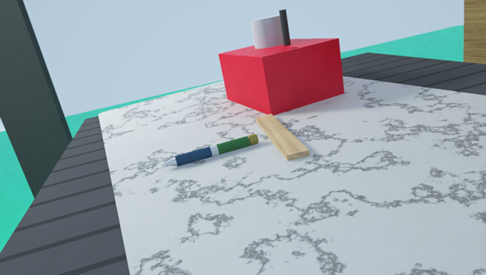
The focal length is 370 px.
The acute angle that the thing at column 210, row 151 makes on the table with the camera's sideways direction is 17°.
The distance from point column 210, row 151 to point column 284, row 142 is 6.4 centimeters.
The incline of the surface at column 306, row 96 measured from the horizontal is 90°.
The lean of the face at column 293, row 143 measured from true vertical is 90°.
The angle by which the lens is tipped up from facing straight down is 71°.
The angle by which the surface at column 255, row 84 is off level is 90°.
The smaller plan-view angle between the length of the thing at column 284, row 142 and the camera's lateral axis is 80°.
